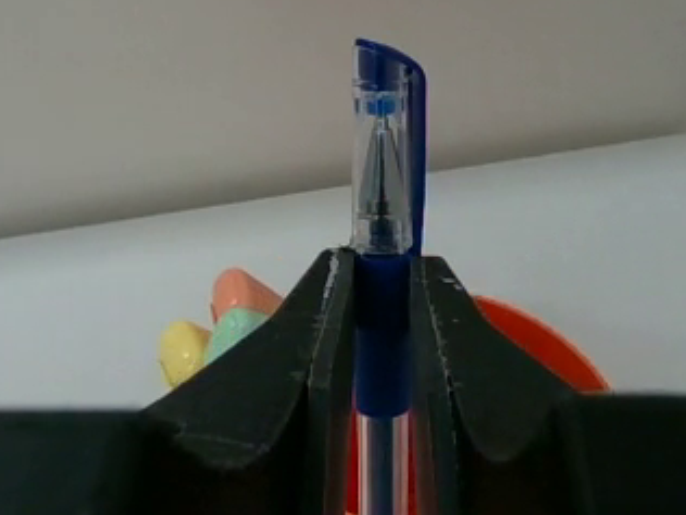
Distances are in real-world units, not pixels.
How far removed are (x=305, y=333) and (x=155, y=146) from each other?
1.311 ft

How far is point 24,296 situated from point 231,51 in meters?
0.18

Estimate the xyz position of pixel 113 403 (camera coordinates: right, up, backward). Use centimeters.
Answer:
(-10.9, -6.9, -42.6)

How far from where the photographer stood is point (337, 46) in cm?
44.9

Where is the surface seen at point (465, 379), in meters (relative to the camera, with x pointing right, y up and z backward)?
(0.013, -0.012, -0.090)

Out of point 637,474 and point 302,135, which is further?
point 302,135

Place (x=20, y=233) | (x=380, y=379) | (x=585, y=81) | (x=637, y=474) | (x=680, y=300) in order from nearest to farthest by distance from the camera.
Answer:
1. (x=637, y=474)
2. (x=380, y=379)
3. (x=680, y=300)
4. (x=585, y=81)
5. (x=20, y=233)

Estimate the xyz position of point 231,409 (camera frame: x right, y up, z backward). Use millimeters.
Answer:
(-10, -14, -83)

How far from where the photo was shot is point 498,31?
17.77 inches

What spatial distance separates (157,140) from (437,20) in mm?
170

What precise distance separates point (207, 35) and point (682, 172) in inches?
11.00

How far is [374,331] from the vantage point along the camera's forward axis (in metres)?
0.14

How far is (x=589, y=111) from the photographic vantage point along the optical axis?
1.631ft

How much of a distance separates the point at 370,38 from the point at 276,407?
15.19 inches

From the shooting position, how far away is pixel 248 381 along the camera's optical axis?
9.1 cm

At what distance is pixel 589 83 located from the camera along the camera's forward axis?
482 mm

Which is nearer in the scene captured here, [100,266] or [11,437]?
[11,437]

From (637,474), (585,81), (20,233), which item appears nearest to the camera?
(637,474)

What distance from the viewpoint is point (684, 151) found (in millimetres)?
496

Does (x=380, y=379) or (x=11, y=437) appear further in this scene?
(x=380, y=379)

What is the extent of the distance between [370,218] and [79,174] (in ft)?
1.29

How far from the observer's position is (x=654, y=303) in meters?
0.42

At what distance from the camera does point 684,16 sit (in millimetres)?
455
